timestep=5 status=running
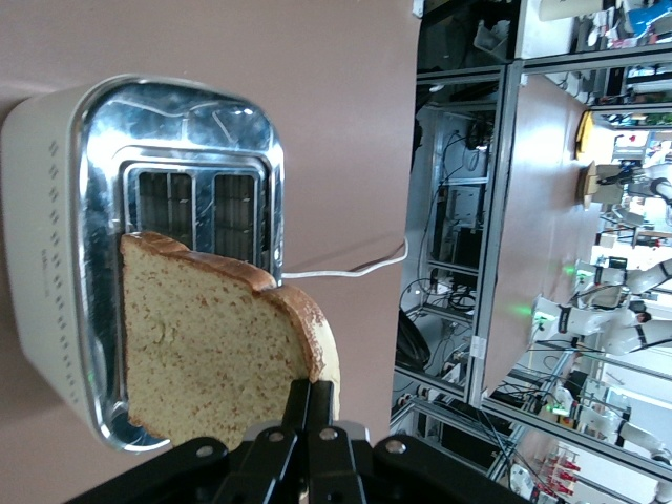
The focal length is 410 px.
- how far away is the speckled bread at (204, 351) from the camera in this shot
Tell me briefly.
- In this image, the depth of the speckled bread at (204, 351) is roughly 192 mm.
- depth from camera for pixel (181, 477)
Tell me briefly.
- The distance from the camera to pixel (181, 477) is 99 mm.
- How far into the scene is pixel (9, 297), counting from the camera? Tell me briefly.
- From the viewpoint of this photo, pixel (9, 297) is 335 mm away.
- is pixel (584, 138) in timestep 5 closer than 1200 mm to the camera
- No
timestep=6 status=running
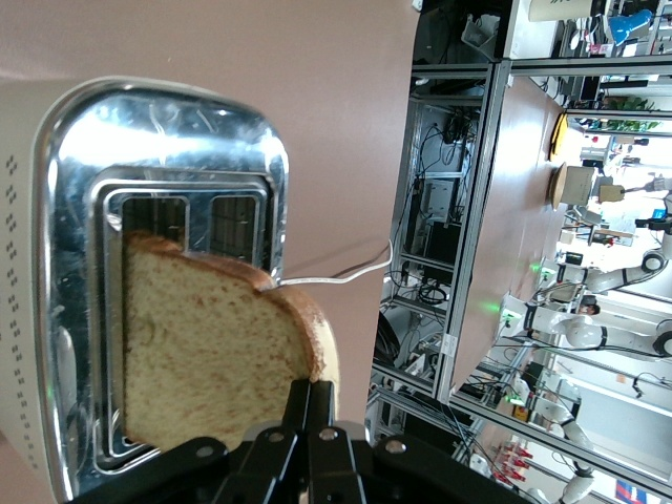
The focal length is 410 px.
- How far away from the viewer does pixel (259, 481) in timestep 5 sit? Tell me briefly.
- The camera is separated from pixel (259, 481) in timestep 5 by 90 mm.
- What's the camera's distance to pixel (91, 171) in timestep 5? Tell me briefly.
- Measured from the camera, pixel (91, 171) in timestep 5 is 213 mm away.
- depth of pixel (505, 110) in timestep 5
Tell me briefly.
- Seen from the camera, pixel (505, 110) in timestep 5 lies at a depth of 1207 mm.
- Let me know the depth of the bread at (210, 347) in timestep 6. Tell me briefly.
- Along the camera's viewing axis, the bread at (210, 347) in timestep 6 is 182 mm out.
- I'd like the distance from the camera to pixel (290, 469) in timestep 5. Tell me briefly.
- The camera is separated from pixel (290, 469) in timestep 5 by 109 mm.
